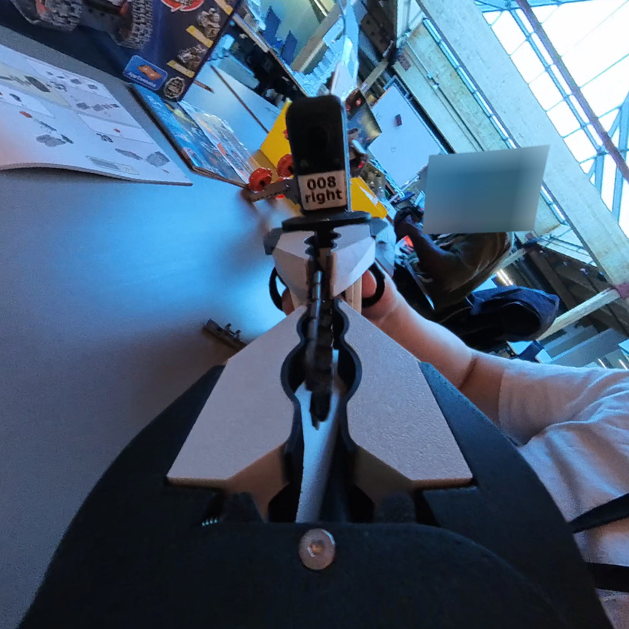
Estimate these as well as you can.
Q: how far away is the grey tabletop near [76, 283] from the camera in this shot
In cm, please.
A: About 17.6 cm from the camera.
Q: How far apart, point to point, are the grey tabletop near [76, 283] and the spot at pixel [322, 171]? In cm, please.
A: It's about 18.9 cm.
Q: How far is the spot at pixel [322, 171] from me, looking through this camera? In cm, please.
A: Roughly 26.1 cm from the viewpoint.
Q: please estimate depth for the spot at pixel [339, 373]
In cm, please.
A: Estimated at 10.9 cm.
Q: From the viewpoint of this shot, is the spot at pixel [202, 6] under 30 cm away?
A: no
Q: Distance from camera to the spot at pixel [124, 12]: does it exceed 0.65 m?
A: no
